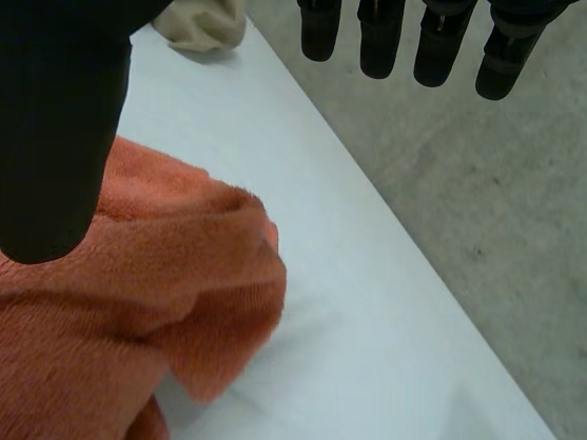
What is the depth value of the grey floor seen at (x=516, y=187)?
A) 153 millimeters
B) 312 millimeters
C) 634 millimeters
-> C
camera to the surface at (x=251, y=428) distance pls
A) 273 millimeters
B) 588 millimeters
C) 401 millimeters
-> A
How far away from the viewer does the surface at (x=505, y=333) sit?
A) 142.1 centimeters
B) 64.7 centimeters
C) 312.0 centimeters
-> B
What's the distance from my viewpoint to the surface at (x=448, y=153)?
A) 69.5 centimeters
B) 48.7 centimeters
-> A
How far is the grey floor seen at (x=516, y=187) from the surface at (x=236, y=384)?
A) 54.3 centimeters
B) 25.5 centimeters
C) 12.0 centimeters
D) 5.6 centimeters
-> A
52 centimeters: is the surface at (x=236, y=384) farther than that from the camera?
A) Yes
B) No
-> B
